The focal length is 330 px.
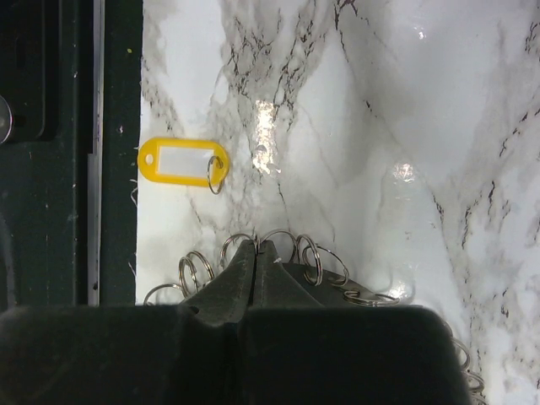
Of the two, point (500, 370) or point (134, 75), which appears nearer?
point (500, 370)

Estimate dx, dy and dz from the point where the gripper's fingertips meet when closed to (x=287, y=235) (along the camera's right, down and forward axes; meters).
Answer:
(0.013, -0.005, 0.006)

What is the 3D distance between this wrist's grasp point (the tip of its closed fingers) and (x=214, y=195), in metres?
0.035

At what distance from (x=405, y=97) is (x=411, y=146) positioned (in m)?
0.021

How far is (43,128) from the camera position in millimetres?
176

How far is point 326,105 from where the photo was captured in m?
0.146

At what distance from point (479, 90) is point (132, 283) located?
190 millimetres

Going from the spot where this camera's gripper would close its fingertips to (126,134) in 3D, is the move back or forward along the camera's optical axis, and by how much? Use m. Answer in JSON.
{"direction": "forward", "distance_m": 0.031}

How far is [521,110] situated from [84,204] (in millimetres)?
215

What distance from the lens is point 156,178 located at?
16.7 cm

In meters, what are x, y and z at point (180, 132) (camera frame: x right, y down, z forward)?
(-0.045, -0.036, 0.163)

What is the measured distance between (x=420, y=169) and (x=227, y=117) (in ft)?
0.294

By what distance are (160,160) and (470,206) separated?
0.143 m

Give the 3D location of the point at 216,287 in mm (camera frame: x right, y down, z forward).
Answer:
(-15, 23, 91)

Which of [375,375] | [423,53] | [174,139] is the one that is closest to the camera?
[375,375]

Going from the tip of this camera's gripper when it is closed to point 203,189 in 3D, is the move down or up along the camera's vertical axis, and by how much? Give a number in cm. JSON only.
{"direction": "up", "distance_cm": 2.7}

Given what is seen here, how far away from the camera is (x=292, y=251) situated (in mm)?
155

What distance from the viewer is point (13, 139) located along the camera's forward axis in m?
0.181

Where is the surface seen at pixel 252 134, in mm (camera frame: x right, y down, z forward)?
(-9, -33, 155)

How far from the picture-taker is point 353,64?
0.142m

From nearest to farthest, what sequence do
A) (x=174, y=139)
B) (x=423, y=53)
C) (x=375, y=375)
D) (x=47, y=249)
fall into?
1. (x=375, y=375)
2. (x=423, y=53)
3. (x=174, y=139)
4. (x=47, y=249)

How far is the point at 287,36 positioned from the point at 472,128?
88mm

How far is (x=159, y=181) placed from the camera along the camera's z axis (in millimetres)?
167

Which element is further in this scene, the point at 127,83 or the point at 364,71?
the point at 127,83

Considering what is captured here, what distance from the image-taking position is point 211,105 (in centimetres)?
15.8

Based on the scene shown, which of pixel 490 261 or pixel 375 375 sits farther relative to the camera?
pixel 490 261

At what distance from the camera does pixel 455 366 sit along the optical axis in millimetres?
30
